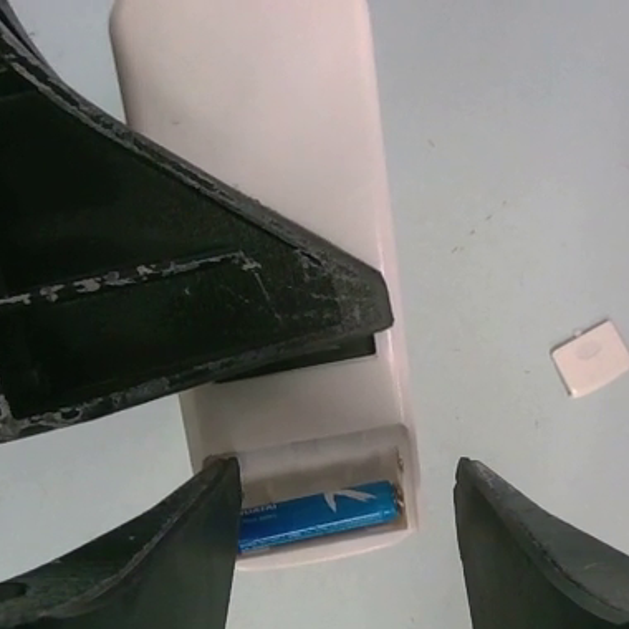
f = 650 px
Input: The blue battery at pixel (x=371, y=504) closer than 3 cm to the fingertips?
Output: yes
